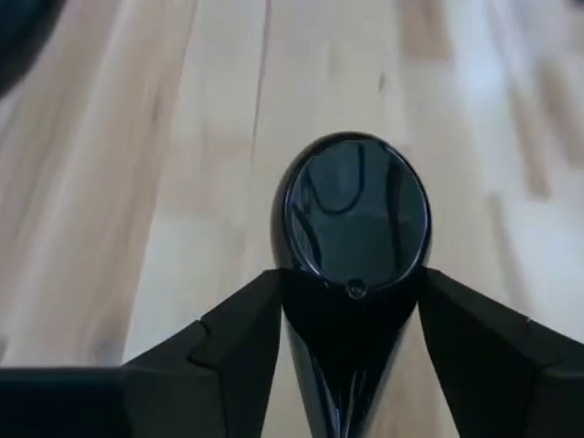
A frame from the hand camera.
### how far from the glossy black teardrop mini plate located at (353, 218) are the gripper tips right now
21 mm

